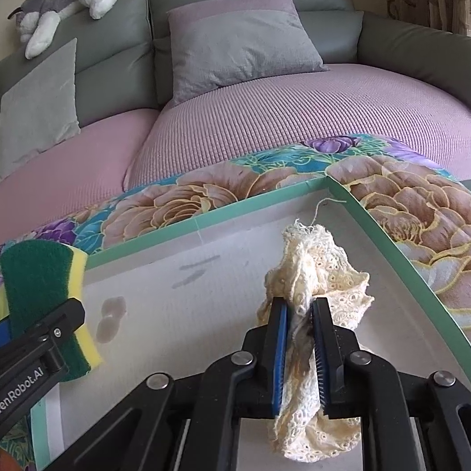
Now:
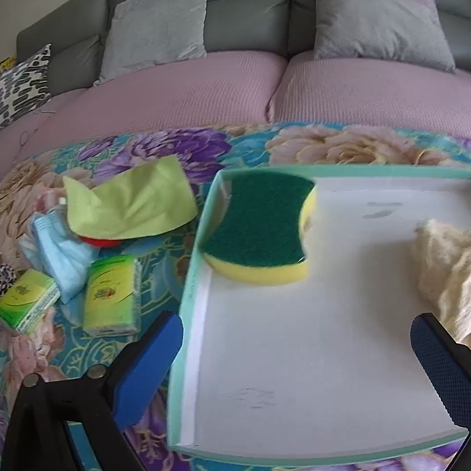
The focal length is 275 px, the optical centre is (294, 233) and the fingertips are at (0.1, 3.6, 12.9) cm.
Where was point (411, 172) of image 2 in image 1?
[229, 213]
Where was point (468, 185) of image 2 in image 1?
[307, 201]
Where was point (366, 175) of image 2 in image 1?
[178, 234]
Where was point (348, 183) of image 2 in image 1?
[163, 249]
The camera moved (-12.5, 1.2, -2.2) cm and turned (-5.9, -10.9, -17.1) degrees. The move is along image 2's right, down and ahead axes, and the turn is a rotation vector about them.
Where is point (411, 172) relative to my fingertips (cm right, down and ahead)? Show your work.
Same point in image 1: (229, 213)
Lens distortion: too large to triangulate
Depth ~ 25.1 cm
Right of the camera ~ 11.7 cm
Down from the camera ~ -6.0 cm
Offset = (right, down, depth) - fingertips = (11.7, -6.0, 25.1) - (0.1, 3.6, 12.9) = (11.6, -9.6, 12.2) cm
If I closed now, would that point be between the fingertips? no
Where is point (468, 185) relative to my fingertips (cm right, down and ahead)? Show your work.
Same point in image 1: (307, 201)
Lens distortion: too large to triangulate
Depth ~ 25.6 cm
Right of the camera ~ 19.3 cm
Down from the camera ~ -5.3 cm
Offset = (right, down, depth) - fingertips = (19.3, -5.3, 25.6) - (0.1, 3.6, 12.9) = (19.2, -8.9, 12.7) cm
If I closed now, would that point be between the fingertips? no
